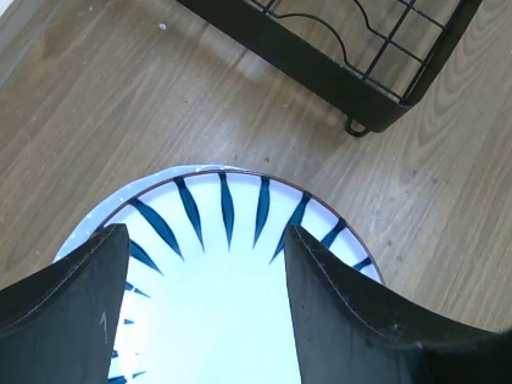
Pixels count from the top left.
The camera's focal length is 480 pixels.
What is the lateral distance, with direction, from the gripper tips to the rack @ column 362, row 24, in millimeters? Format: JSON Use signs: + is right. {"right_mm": 117}
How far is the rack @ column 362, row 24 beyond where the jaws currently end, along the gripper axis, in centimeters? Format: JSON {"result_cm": 26.2}
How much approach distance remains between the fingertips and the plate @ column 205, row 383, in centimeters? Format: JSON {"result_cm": 0.5}
